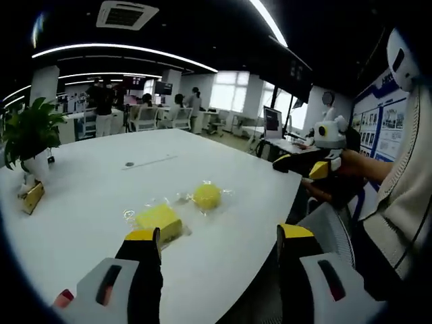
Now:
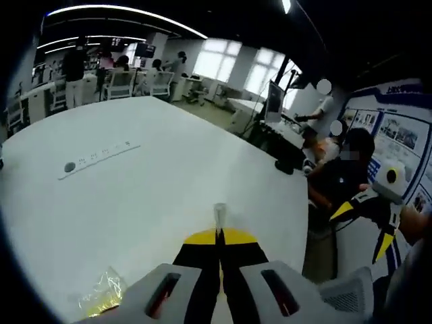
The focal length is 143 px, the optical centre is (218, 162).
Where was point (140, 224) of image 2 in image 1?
[180, 187]
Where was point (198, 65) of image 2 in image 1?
[213, 99]
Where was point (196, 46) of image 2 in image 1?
[208, 81]
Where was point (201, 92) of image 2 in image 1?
[219, 123]
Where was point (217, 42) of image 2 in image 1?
[227, 74]
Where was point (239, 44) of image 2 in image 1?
[247, 73]
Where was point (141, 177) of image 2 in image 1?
[179, 169]
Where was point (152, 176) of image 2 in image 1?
[186, 169]
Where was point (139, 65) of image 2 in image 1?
[160, 102]
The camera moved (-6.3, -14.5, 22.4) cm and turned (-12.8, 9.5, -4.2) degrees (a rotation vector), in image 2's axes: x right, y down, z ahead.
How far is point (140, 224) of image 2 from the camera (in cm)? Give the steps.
Same point in image 1: (180, 187)
Lens distortion: too large to triangulate
Depth by eye: about 21.9 cm
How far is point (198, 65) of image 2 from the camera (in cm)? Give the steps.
Same point in image 1: (213, 99)
Lens distortion: too large to triangulate
Depth by eye: about 460.7 cm
